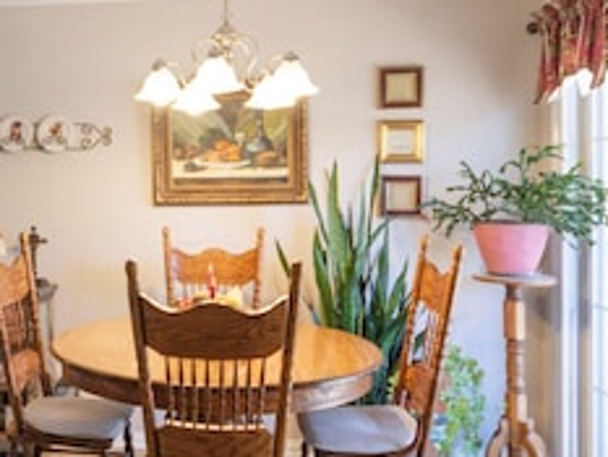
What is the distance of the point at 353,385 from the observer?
8.11 ft

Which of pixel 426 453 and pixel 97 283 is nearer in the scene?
pixel 426 453

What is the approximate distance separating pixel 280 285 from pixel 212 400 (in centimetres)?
184

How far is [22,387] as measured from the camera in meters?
2.78

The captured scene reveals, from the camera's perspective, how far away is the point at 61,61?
3.78 meters

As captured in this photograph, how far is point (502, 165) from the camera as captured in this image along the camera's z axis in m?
3.98

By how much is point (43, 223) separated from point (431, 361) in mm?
2090

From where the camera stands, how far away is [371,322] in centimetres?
374

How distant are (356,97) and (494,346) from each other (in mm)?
1360

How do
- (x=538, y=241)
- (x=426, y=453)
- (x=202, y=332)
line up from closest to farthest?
1. (x=202, y=332)
2. (x=426, y=453)
3. (x=538, y=241)

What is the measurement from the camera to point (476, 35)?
3.99 meters

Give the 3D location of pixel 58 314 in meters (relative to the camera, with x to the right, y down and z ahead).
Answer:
(-1.27, 0.45, 3.84)

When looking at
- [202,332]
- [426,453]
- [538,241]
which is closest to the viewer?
[202,332]

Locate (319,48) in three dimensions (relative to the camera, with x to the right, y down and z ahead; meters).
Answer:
(0.05, -0.90, 3.92)

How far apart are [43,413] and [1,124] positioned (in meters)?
1.71

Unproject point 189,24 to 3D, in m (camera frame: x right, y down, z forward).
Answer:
(-0.59, -1.03, 3.84)

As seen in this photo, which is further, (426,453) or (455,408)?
(455,408)

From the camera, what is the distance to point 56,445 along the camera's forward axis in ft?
8.55

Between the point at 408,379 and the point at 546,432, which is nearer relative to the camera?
the point at 408,379

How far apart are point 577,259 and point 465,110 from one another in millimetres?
829

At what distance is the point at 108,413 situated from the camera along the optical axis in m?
2.73

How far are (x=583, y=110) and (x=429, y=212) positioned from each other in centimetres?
78

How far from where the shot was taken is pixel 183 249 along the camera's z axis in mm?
3901
